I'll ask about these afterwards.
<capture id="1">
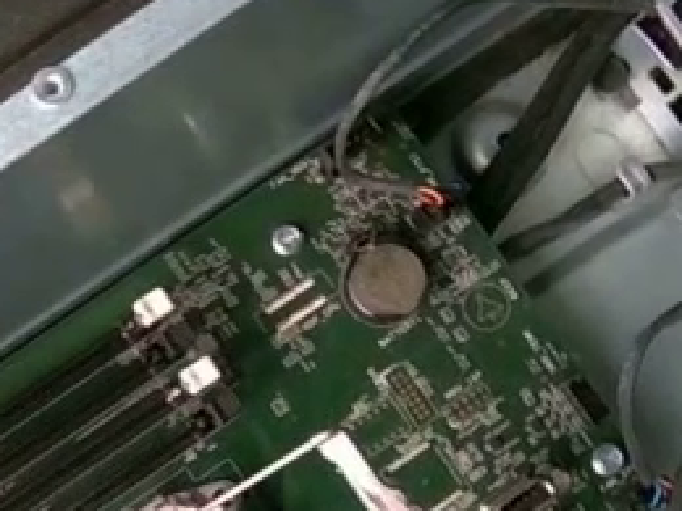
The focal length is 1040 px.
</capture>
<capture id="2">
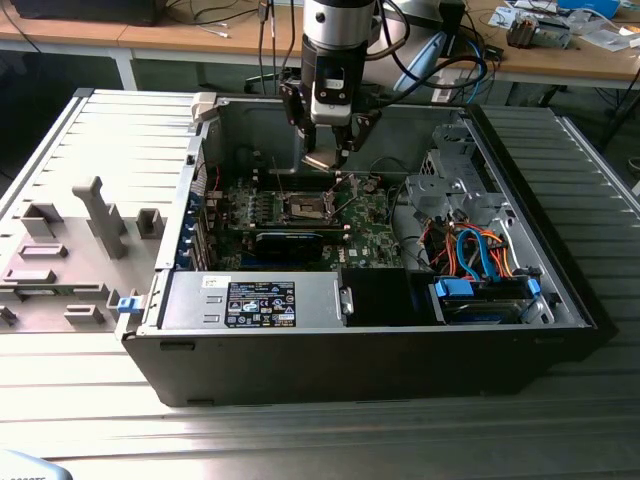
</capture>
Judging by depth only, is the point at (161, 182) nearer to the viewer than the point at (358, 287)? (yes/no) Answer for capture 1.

Yes

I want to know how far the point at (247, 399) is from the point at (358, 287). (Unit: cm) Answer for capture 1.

The direct distance between the point at (247, 399) and the point at (358, 287) works out to 4.1 cm.

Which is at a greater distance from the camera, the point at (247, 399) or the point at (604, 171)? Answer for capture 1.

Comparing the point at (604, 171) and the point at (247, 399), the more distant object is the point at (604, 171).

